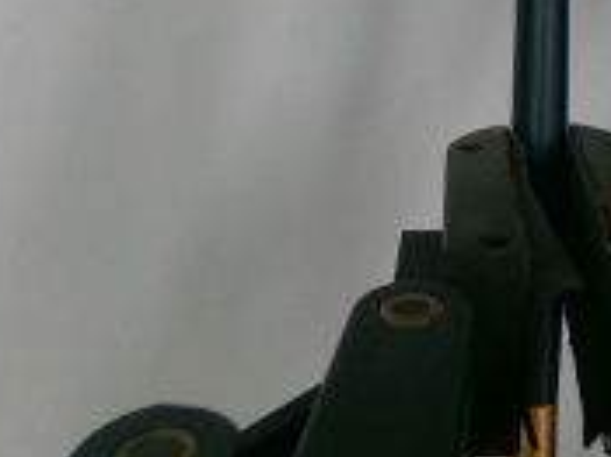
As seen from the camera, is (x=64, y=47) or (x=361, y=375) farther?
(x=64, y=47)

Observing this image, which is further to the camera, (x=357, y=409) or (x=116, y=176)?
(x=116, y=176)

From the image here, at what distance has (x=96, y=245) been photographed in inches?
6.96

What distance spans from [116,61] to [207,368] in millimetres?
70

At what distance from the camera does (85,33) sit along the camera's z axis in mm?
165

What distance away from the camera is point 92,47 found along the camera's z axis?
6.51 inches

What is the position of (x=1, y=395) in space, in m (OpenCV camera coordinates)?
(-0.065, 0.036, 0.188)

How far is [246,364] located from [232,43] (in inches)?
2.81

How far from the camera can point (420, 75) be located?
15.9cm

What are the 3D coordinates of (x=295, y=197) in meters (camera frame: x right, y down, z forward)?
(-0.001, -0.007, 0.169)

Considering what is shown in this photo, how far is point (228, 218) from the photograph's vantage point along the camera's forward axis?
172 millimetres

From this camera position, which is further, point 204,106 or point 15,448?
point 15,448

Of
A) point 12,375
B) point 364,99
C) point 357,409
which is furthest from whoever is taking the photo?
point 12,375

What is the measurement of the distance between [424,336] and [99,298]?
0.413ft

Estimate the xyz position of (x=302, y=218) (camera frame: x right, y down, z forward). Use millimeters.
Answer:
(0, -3, 170)

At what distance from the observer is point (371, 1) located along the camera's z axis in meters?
0.156

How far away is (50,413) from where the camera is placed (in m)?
0.188

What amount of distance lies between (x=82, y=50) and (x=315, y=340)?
0.079 meters

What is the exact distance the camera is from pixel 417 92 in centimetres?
16.0

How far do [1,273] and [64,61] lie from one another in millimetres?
48

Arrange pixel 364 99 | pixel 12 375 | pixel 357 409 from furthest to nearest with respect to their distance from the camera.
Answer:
pixel 12 375, pixel 364 99, pixel 357 409

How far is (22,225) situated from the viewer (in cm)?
17.7

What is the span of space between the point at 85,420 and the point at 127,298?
0.100ft
